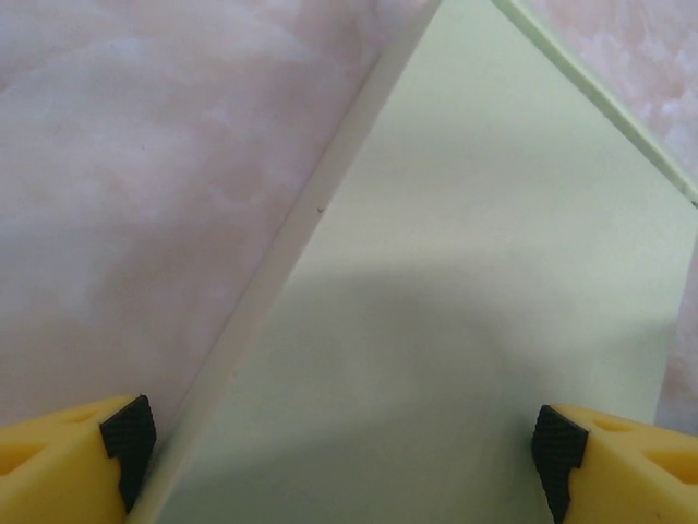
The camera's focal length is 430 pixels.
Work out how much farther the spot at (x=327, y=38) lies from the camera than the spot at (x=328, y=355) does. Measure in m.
0.046 meters.
